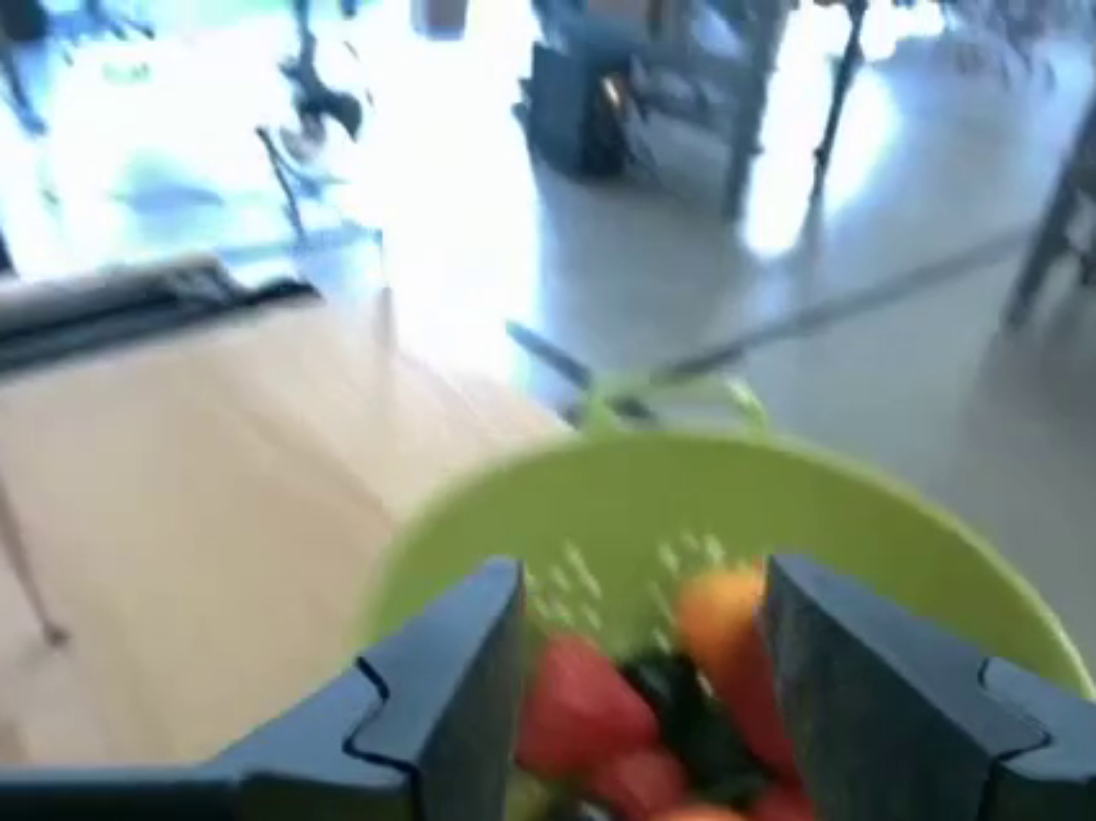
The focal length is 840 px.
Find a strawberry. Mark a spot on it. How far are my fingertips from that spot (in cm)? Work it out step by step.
Where the fingertips would meet: at (658, 604), depth ≈ 10.9 cm
Strawberry: at (583, 714), depth ≈ 19.1 cm
Ahead = object depth - fingertip depth = 19.1 - 10.9 = 8.2 cm
Right of the fingertips ≈ -0.9 cm
Down from the fingertips ≈ 3.9 cm
Straight-line distance = √(ahead² + right² + down²) = √(8.2² + (-0.9)² + 3.9²) = 9.1 cm
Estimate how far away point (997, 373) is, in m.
2.50
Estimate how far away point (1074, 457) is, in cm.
217.6
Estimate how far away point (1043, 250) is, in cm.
263.4
